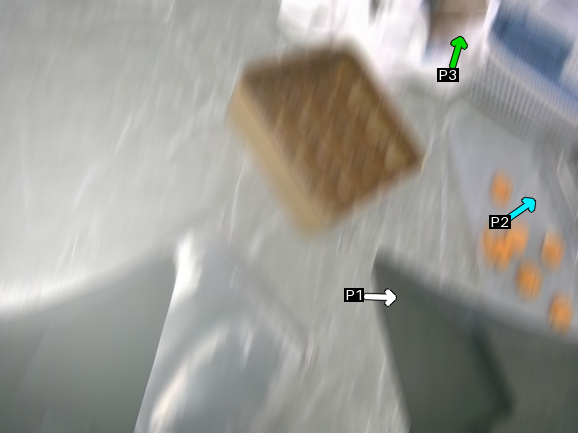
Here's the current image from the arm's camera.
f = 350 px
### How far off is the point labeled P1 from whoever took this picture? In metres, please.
About 0.121 metres

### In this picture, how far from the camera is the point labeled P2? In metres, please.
About 0.595 metres

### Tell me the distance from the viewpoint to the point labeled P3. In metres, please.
About 0.531 metres

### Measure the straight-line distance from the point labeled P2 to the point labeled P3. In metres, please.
About 0.295 metres

